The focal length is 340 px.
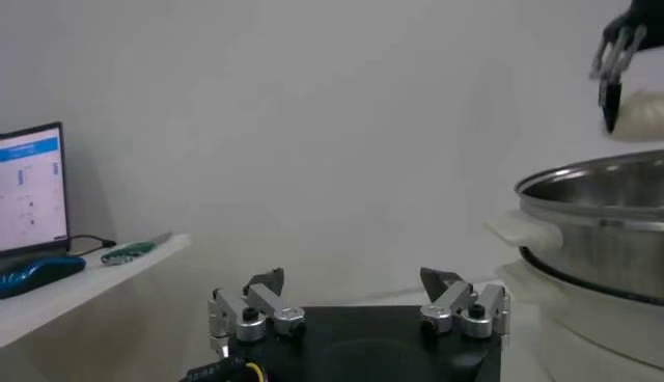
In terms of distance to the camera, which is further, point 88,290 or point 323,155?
point 323,155

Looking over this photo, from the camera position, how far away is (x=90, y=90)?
27.57 inches

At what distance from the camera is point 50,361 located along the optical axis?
788 millimetres

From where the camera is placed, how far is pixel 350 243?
0.677 metres

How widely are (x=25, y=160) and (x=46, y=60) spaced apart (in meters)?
0.214

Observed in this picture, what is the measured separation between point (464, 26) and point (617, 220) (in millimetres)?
470

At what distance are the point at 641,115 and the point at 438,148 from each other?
0.295 meters

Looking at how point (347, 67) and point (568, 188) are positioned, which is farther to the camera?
point (347, 67)

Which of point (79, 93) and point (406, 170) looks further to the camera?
point (79, 93)

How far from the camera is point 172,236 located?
0.601 meters

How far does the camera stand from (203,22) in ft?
2.148

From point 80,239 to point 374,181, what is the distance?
2.101 ft

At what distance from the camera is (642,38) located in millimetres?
355

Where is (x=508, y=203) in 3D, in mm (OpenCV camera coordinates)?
(324, 18, 632)

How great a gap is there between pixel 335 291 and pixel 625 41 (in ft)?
1.906

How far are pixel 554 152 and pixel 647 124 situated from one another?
0.777ft

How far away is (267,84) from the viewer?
654mm

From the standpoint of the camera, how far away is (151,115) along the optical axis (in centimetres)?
69.0

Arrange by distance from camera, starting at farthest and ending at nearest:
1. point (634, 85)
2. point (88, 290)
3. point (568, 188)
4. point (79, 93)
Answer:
point (79, 93) → point (634, 85) → point (568, 188) → point (88, 290)

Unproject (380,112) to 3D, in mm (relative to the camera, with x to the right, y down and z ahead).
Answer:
(84, -152, 635)

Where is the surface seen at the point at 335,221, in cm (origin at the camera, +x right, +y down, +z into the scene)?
(0.1, 5.4, 67.4)

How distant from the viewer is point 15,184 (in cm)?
67.3

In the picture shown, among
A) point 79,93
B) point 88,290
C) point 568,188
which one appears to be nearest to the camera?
point 88,290
